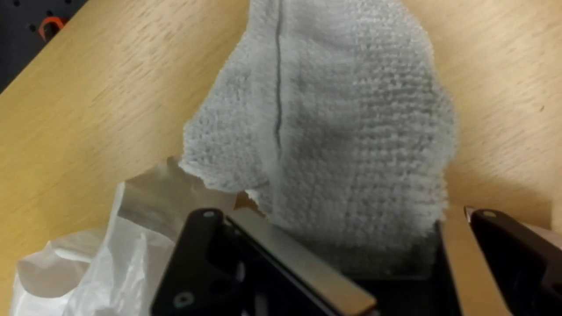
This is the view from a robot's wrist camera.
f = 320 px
1. What's the camera's distance to the bag located at (x=123, y=263)?
(A) 60.7 centimeters
(B) 31.6 centimeters
(C) 16.4 centimeters
(D) 8.5 centimeters
C
2. Say whether the towel located at (x=342, y=123) is located less than 20 centimeters from the camera that shot this.
(A) No
(B) Yes
B
3. Would you say point (x=127, y=30) sits under 10 centimeters away from the camera?
(A) No
(B) Yes
A
4. Which of these is closer to the viewer: point (x=411, y=55) or point (x=510, y=91)?
(A) point (x=510, y=91)
(B) point (x=411, y=55)
B
5. What distance is point (x=31, y=224) from the camera at?
(A) 30.4 centimeters
(B) 17.8 centimeters
A
6. So how far is the towel located at (x=342, y=123) from the bag located at (x=123, y=263)?
(A) 7.9 centimeters
(B) 13.3 centimeters
B
